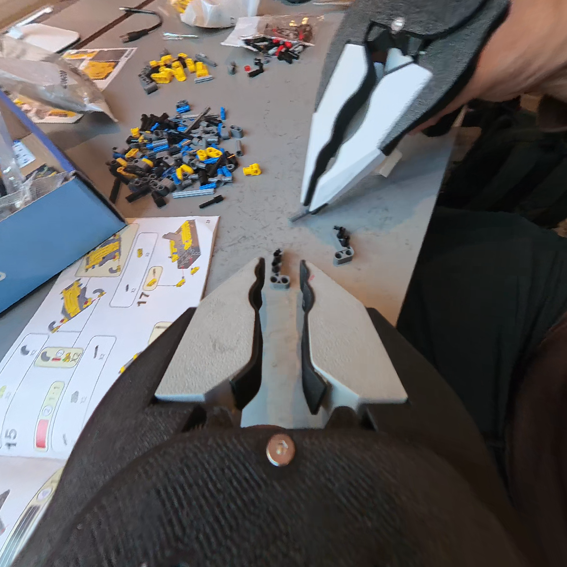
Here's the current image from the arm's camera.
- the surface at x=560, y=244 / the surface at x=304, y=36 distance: 415mm
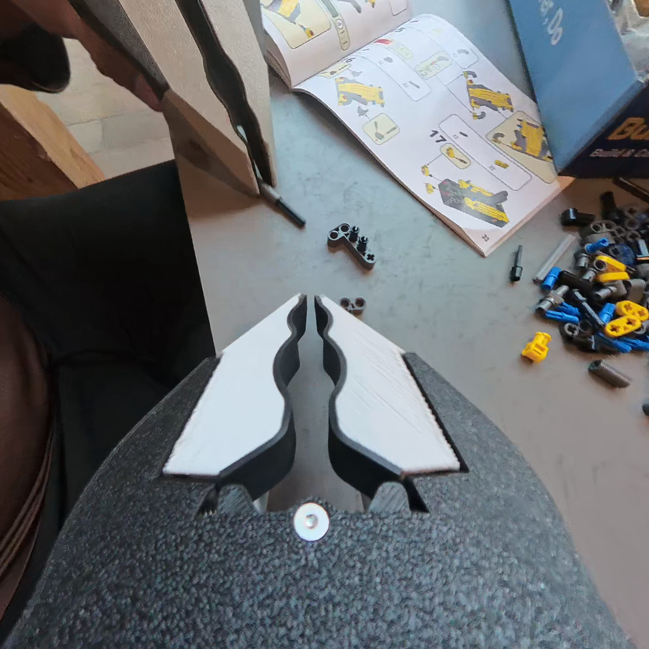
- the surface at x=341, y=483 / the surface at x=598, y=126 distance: 237mm
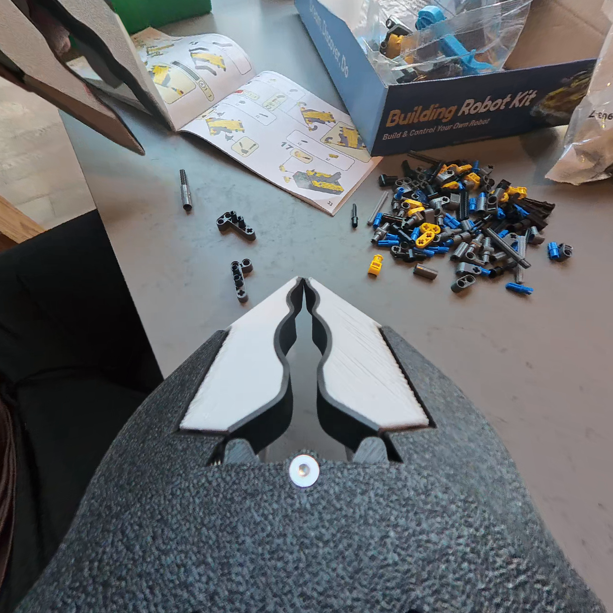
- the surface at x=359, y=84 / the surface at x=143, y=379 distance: 394mm
